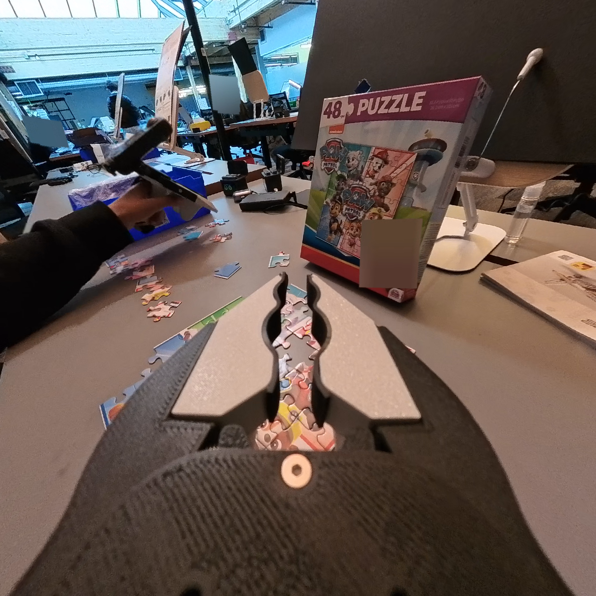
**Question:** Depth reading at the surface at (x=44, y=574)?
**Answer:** 4.1 centimetres

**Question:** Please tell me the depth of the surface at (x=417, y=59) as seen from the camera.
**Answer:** 29.1 centimetres

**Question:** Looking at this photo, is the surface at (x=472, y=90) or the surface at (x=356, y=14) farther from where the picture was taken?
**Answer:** the surface at (x=356, y=14)

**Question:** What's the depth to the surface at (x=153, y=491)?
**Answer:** 4.7 centimetres

